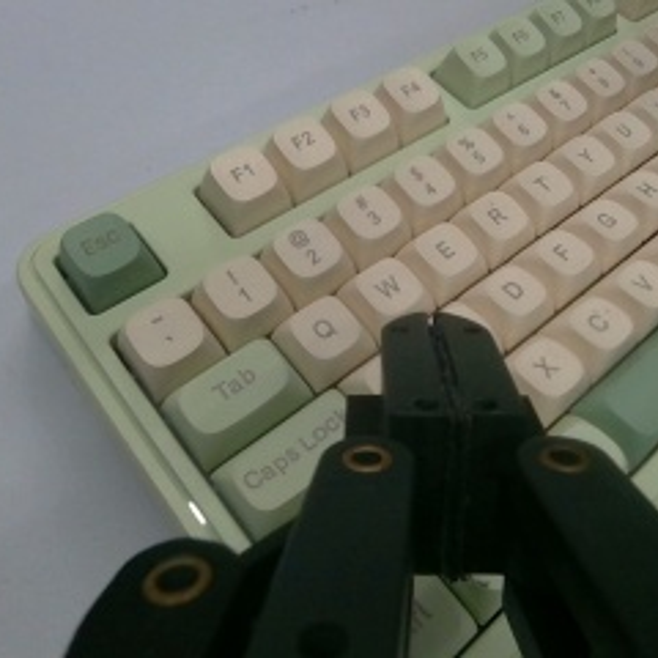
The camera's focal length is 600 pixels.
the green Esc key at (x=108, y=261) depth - 13 centimeters
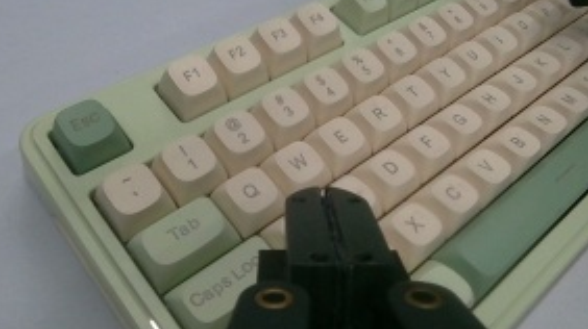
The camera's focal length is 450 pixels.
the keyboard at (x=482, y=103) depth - 17 centimeters
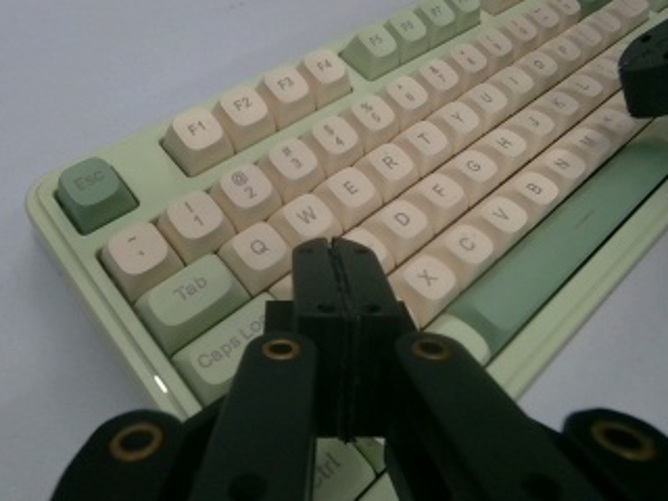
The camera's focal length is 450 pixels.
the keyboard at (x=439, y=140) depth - 16 centimeters
